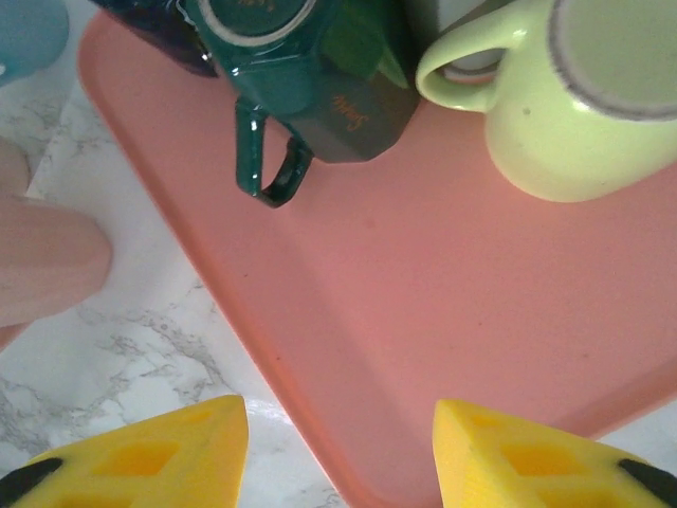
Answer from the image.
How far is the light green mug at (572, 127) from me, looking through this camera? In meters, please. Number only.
0.130
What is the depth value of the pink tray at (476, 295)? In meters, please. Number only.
0.227
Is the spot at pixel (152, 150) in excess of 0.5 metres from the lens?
no
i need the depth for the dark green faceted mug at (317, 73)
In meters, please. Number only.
0.148
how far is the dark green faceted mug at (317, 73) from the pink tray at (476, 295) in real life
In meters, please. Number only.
0.144
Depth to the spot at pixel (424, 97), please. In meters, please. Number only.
0.232
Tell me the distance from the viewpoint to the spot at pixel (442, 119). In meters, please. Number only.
0.230
